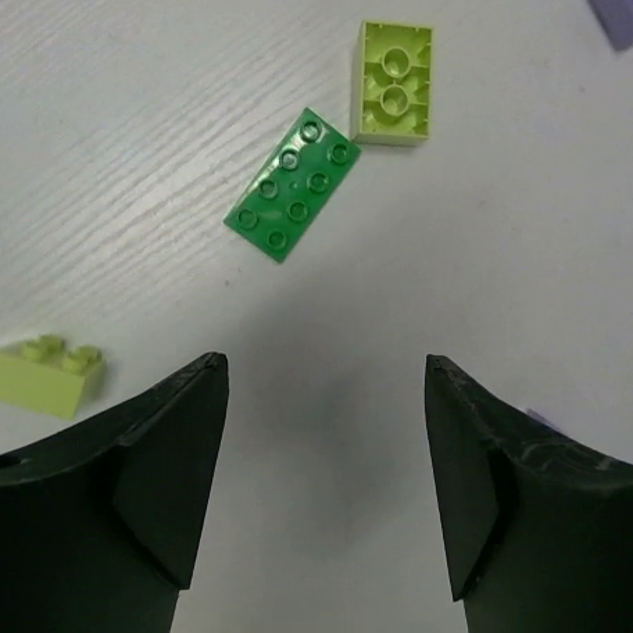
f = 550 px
<question>Relative to the photo, should the dark green lego at (x=313, y=160) be pushed down or up so it arrives at the pale yellow-green plastic brick at (x=40, y=376)?</question>
<answer>down</answer>
<question>Seen from the wrist camera, is moving the dark green lego at (x=313, y=160) toward the pale yellow-green plastic brick at (x=40, y=376) a move to the right or to the left?</question>
<answer>left</answer>
<question>Quick check: is the dark green lego at (x=313, y=160) too wide for fingers that open to 4.3cm? Reply YES or NO.</question>
<answer>NO</answer>
